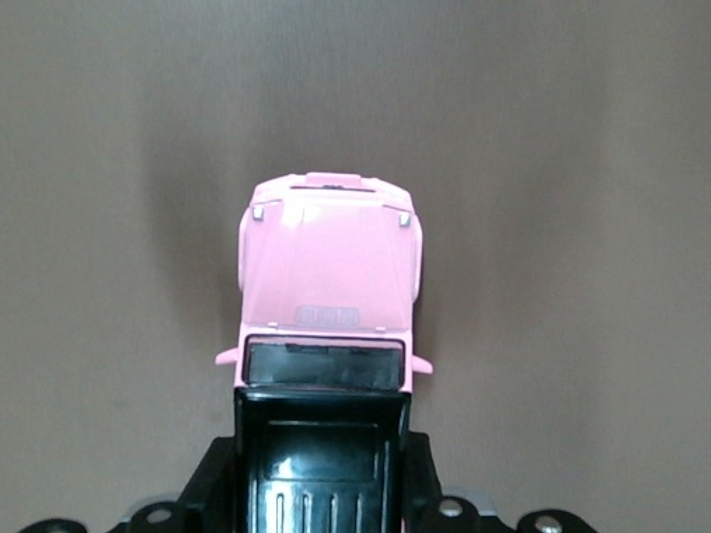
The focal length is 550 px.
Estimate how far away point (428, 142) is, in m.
0.16
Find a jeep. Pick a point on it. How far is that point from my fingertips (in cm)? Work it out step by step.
Where the fingertips would meet: pixel (320, 464), depth: about 16.4 cm
Jeep: pixel (330, 274), depth: about 13.4 cm
Forward = object depth - fingertip depth = 13.4 - 16.4 = -3.0 cm
Right of the fingertips: about 0.4 cm
Down from the fingertips: about -5.8 cm
Straight-line distance = sqrt(forward^2 + right^2 + down^2) = sqrt((-3.0)^2 + 0.4^2 + (-5.8)^2) = 6.5 cm
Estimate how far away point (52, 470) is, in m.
0.18
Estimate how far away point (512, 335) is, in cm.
17.4
